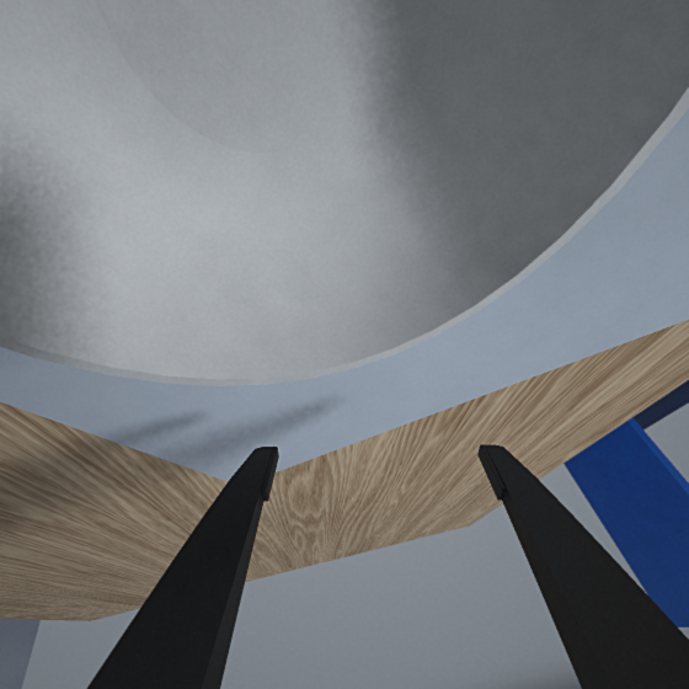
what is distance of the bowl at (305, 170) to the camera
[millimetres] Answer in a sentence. Looking through the camera, the bowl at (305, 170) is about 91 mm away.
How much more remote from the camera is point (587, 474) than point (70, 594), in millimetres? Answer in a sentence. Along the optical axis, point (587, 474) is offset behind point (70, 594) by 1204 mm.
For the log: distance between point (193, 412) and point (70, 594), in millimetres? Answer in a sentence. The direct distance between point (193, 412) and point (70, 594) works out to 471 mm.
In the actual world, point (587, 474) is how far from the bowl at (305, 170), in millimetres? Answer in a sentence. distance from point (587, 474) to the bowl at (305, 170) is roughly 2073 mm
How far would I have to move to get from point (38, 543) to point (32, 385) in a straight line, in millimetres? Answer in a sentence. The vector from point (38, 543) to point (32, 385) has a length of 231 mm.
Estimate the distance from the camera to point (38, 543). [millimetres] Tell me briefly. Point (38, 543) is at a depth of 270 mm.
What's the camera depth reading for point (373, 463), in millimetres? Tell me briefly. The camera's distance to point (373, 463) comes out to 298 mm.
